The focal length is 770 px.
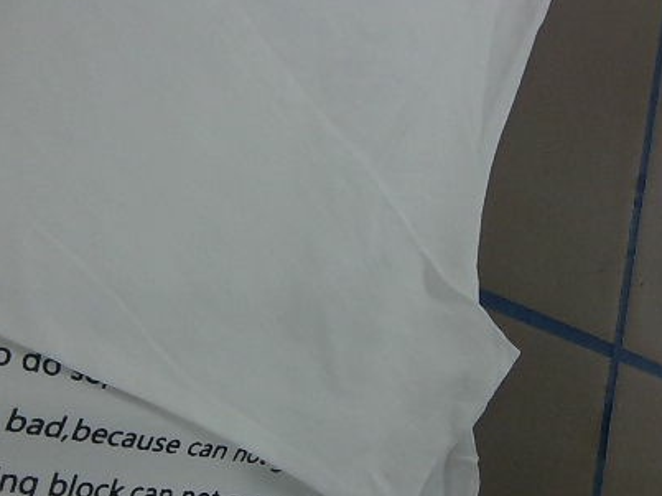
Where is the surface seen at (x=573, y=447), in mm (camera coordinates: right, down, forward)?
(163, 134, 513)

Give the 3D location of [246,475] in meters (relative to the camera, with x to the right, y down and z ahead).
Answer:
(-0.038, 0.102, 0.346)

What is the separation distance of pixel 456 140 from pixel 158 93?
185 mm

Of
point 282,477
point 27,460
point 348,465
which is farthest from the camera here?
point 348,465

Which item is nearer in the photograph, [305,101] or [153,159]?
[153,159]

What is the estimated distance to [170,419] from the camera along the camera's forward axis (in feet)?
1.059

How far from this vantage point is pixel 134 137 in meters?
0.316

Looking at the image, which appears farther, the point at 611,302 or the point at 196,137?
the point at 611,302

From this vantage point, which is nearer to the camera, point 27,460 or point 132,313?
point 27,460

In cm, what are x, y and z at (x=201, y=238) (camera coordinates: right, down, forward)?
(-5.6, -0.4, 33.2)

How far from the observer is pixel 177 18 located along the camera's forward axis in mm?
330

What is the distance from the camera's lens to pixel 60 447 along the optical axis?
294 millimetres

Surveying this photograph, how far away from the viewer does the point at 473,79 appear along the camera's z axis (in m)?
0.450

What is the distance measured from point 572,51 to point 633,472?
1.010 ft

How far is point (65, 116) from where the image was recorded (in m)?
0.298

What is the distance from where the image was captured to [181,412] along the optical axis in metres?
0.326

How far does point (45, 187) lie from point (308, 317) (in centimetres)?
13.5

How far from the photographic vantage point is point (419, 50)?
16.62 inches

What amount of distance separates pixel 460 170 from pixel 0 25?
254 mm

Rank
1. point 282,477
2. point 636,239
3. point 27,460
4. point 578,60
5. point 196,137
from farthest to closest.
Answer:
point 636,239 > point 578,60 > point 282,477 > point 196,137 > point 27,460

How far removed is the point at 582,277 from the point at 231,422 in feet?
0.951

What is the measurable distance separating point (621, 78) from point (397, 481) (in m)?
0.346

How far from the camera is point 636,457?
1.845 ft
